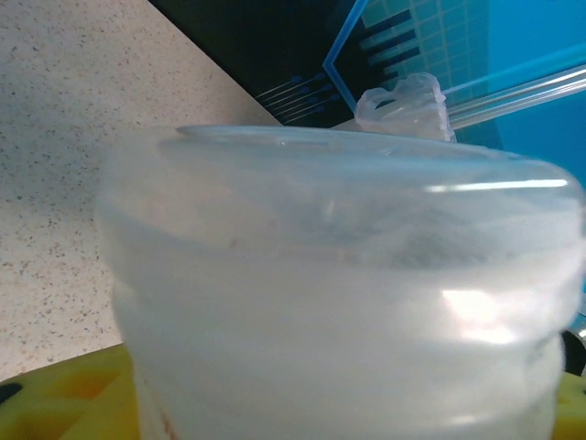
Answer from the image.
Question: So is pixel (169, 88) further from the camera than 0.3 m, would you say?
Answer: Yep

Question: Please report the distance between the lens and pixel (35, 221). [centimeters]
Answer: 27.6

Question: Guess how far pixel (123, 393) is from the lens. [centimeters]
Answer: 6.1

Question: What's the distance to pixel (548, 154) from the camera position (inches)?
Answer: 29.0

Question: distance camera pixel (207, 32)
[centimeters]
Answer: 52.1

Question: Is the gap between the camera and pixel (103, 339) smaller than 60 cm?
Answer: Yep

